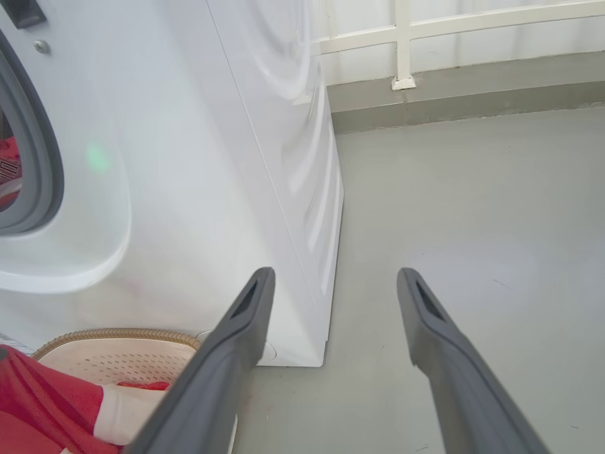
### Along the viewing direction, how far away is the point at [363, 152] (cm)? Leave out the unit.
90.0

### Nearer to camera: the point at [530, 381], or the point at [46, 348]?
point at [530, 381]

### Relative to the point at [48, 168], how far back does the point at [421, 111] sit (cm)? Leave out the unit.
66.1

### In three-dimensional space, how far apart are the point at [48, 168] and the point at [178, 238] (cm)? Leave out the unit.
11.7

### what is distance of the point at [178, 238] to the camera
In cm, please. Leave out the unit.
27.4

